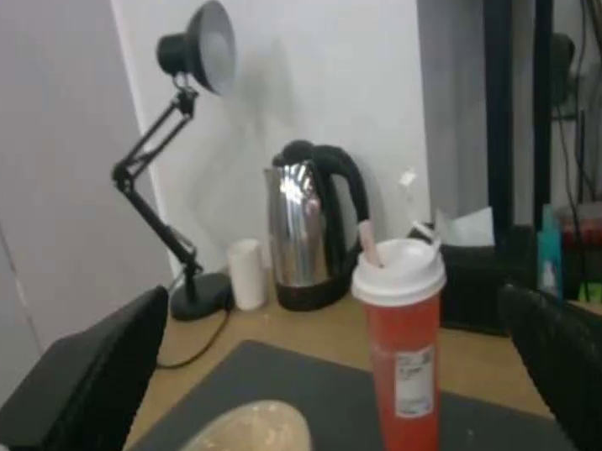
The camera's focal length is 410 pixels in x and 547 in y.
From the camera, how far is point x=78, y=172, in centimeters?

112.7 centimeters

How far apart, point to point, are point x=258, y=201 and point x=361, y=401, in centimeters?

55.6 centimeters

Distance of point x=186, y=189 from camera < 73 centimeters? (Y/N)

N

